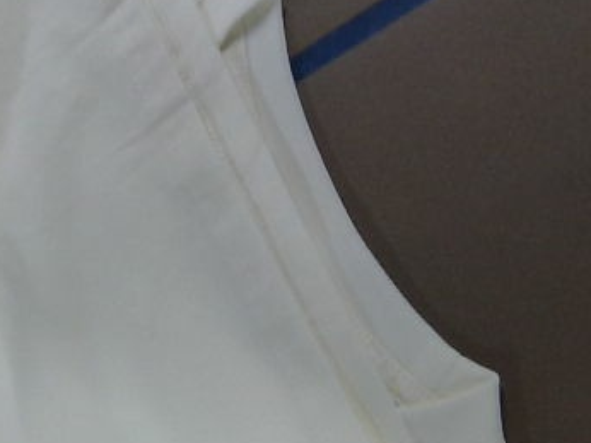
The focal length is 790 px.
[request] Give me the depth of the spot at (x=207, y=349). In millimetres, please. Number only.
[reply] 308
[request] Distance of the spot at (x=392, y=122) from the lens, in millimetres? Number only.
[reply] 292
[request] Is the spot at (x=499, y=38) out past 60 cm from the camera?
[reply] No.
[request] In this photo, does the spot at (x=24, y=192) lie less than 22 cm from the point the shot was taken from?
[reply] No.
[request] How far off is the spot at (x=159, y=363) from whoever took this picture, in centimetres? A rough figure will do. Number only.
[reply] 31
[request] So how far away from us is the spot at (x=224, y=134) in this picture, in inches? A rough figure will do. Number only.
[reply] 12
